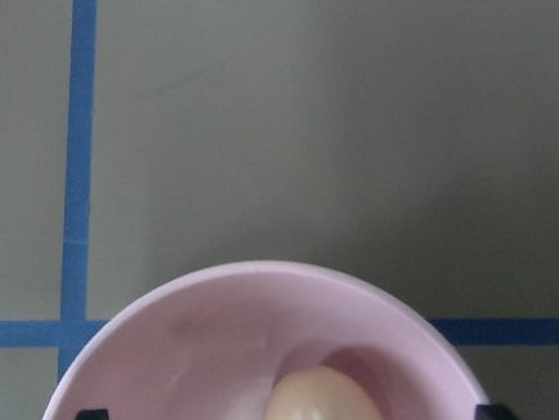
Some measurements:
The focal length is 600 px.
closer to camera (the surface at (x=106, y=357) vs the surface at (x=72, y=263)):
the surface at (x=106, y=357)
Euclidean distance the surface at (x=39, y=170) to the surface at (x=532, y=80):
0.198 metres
3D distance between the surface at (x=7, y=275) and the surface at (x=106, y=357):
0.074 metres
the surface at (x=72, y=263)–the surface at (x=360, y=267) distance:
0.110 metres
the surface at (x=532, y=80) depth value:
0.240 metres
